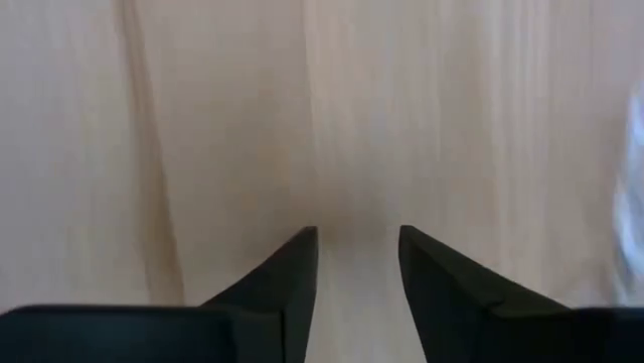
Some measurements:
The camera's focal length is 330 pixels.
Query: Estimate the real-world distance between pixel (552, 35) and pixel (129, 15). Measure in mm. Return JSON.
Result: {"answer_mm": 137}
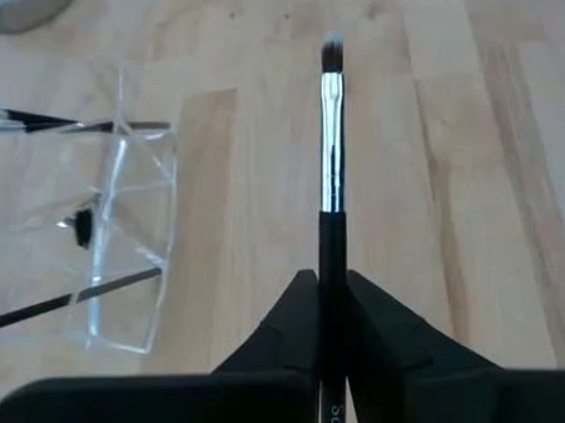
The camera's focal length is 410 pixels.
Query: Estimate the real-world distance between pixel (267, 65) and pixel (549, 200). Measure in mm. Return JSON.
Result: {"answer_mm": 232}
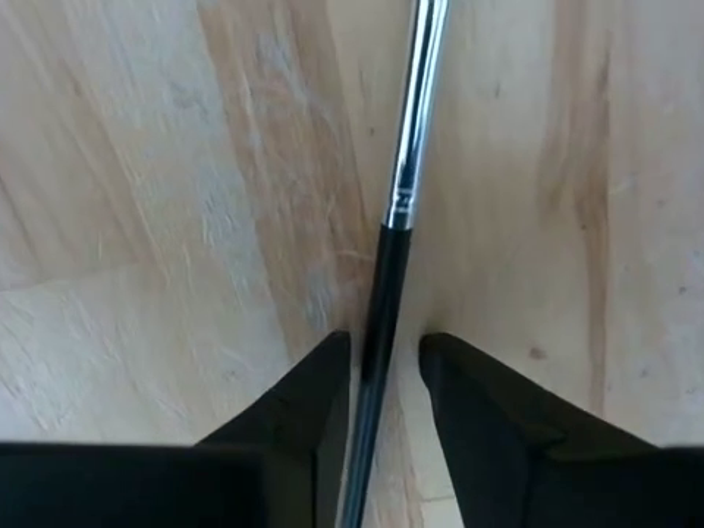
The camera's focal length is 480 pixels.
Query: Estimate the real-world distance between pixel (474, 426) and pixel (43, 280). Measure in mm. Return JSON.
Result: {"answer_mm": 94}
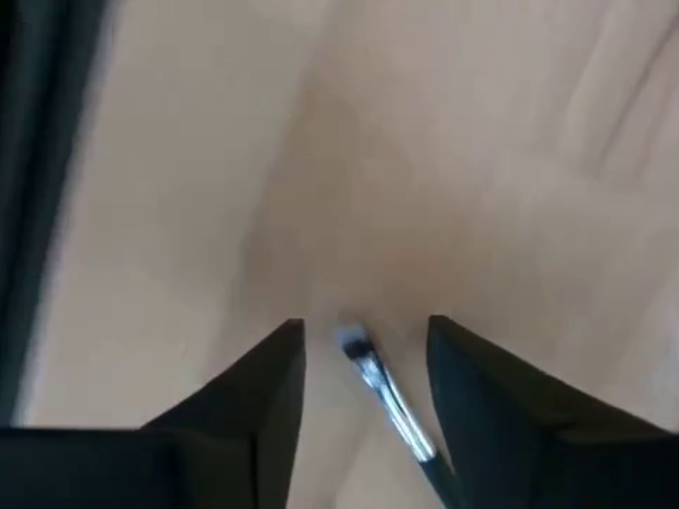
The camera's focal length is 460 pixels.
Query: Estimate the real-world distance between pixel (655, 286) and pixel (180, 369). Measure in mm. Return JSON.
Result: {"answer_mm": 123}
